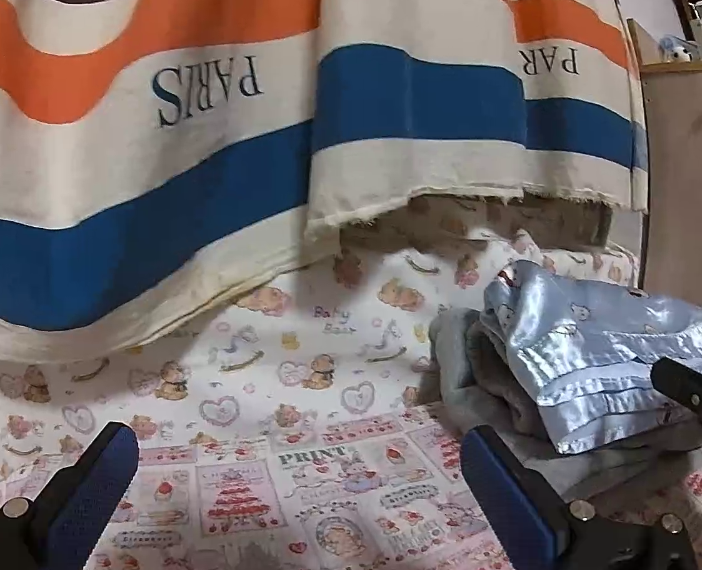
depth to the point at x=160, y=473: 9.0 inches
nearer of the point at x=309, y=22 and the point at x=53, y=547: The point at x=53, y=547
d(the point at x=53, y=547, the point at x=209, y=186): 9.4 inches
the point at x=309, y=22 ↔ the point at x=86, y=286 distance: 10.4 inches
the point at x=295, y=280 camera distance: 11.9 inches
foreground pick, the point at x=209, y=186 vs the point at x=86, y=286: The point at x=86, y=286
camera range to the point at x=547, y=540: 2.3 inches
